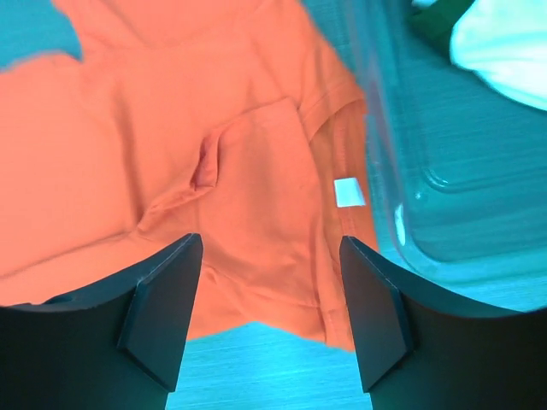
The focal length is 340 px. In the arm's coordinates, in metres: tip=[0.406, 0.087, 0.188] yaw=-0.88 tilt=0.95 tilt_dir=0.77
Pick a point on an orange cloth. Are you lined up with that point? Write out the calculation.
Orange cloth: at (206, 119)
Where the gripper would land if lowered vertically: (289, 236)
Gap right in the image ≈ -0.082 m
Gap up in the image ≈ 0.112 m
Image right, in the arm's axes = (cos(yaw), sin(yaw)) = (cos(-0.88), sin(-0.88)) = (0.637, -0.771)
Image up, in the arm's axes = (-sin(yaw), cos(yaw)) = (0.771, 0.637)
Move = gap right × image right + gap up × image up = -0.082 × (0.637, -0.771) + 0.112 × (0.771, 0.637) = (0.034, 0.135) m
Goal = tip + move = (0.406, 0.087) + (0.034, 0.135) = (0.440, 0.222) m
Distance to move = √(0.034² + 0.135²) = 0.139 m
Lined up (within 0.02 m)? 0.139 ≥ 0.02, so no
